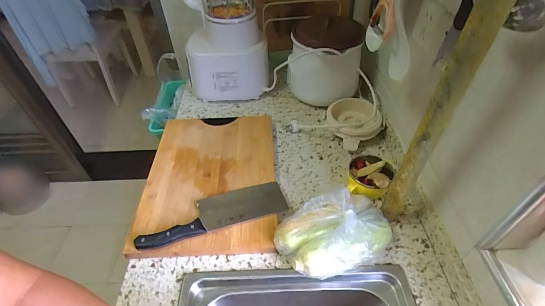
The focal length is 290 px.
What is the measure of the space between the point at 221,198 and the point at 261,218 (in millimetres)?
99

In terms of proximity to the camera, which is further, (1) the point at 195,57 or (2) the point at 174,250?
(1) the point at 195,57

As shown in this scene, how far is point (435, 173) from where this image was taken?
58.5 cm

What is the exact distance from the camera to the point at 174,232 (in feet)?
1.805

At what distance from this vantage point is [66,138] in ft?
4.822

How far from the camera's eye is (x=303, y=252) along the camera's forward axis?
1.640ft

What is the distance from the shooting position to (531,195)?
37.0 cm

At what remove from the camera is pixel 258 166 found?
686mm

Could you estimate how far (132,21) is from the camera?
2119 millimetres

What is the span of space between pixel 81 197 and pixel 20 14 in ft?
3.596

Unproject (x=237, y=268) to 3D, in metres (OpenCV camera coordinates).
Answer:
(-0.065, 0.216, 0.548)

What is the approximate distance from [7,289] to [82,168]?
5.126 feet

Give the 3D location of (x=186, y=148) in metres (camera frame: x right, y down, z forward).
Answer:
(-0.213, -0.011, 0.725)

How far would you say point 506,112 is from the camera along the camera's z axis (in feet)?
1.303

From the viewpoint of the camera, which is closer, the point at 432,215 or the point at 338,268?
the point at 338,268

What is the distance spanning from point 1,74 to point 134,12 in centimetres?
110.1

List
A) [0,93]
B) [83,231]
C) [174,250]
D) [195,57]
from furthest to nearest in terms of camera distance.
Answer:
[83,231]
[0,93]
[195,57]
[174,250]

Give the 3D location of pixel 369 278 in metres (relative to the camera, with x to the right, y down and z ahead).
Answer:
(0.176, 0.227, 0.532)

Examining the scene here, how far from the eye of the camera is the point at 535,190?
36.4 cm

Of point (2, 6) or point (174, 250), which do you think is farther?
point (2, 6)

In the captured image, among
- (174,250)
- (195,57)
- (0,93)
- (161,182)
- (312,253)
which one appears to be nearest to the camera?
(312,253)

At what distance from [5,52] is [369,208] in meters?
1.475

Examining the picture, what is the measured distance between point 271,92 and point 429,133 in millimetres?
579
